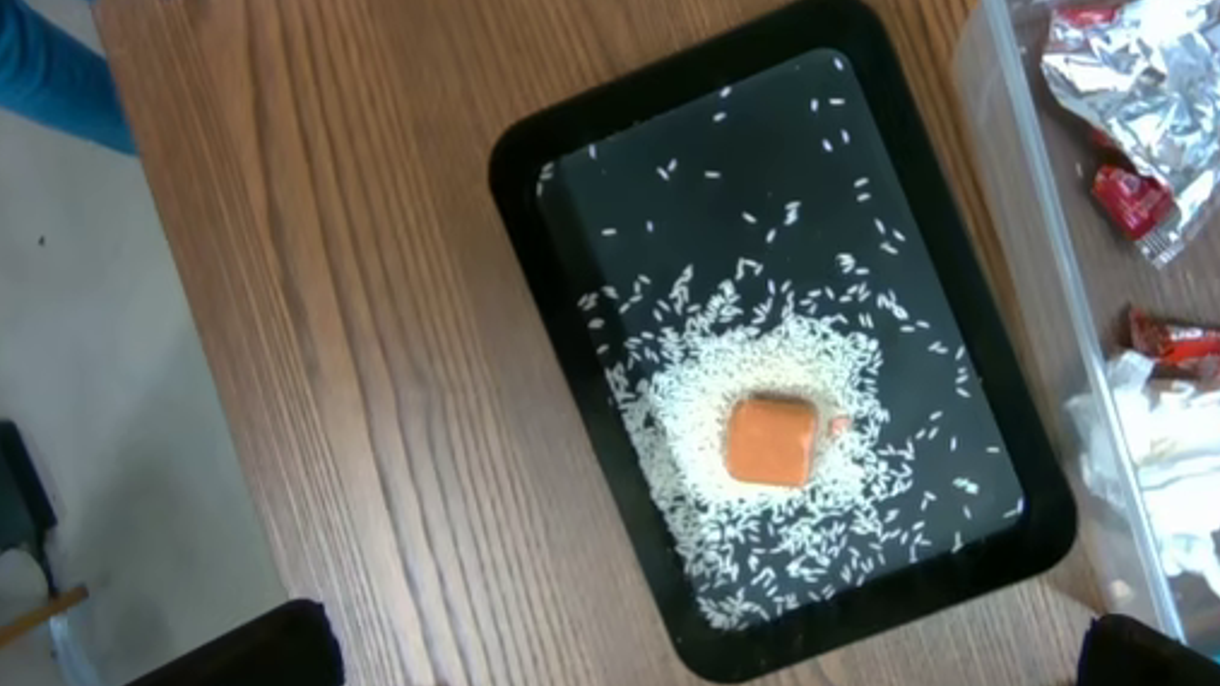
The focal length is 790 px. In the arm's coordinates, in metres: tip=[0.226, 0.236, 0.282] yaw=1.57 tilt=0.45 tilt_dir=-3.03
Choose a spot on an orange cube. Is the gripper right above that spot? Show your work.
Orange cube: at (773, 424)
Where the gripper would land: (735, 434)
Offset right in the image ≈ 0.017 m
Offset up in the image ≈ 0.005 m
Image right, in the arm's axes = (cos(yaw), sin(yaw)) = (cos(1.57), sin(1.57)) = (0.001, 1.000)
Image up, in the arm's axes = (-sin(yaw), cos(yaw)) = (-1.000, 0.001)
Move = offset right × image right + offset up × image up = 0.017 × (0.001, 1.000) + 0.005 × (-1.000, 0.001) = (-0.005, 0.017) m
New position = tip + move = (0.226, 0.236) + (-0.005, 0.017) = (0.221, 0.253) m
Length of the move = √((-0.005)² + 0.017²) = 0.018 m
Lined up (within 0.02 m)? 0.018 < 0.02, so yes
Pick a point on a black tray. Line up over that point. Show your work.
Black tray: at (821, 32)
Where the gripper would land: (735, 434)
Offset right in the image ≈ 0.038 m
Offset up in the image ≈ 0.190 m
Image right, in the arm's axes = (cos(yaw), sin(yaw)) = (cos(1.57), sin(1.57)) = (0.001, 1.000)
Image up, in the arm's axes = (-sin(yaw), cos(yaw)) = (-1.000, 0.001)
Move = offset right × image right + offset up × image up = 0.038 × (0.001, 1.000) + 0.190 × (-1.000, 0.001) = (-0.190, 0.038) m
New position = tip + move = (0.226, 0.236) + (-0.190, 0.038) = (0.036, 0.274) m
Length of the move = √((-0.190)² + 0.038²) = 0.194 m
Lined up already (within 0.02 m)? 0.194 ≥ 0.02, so no
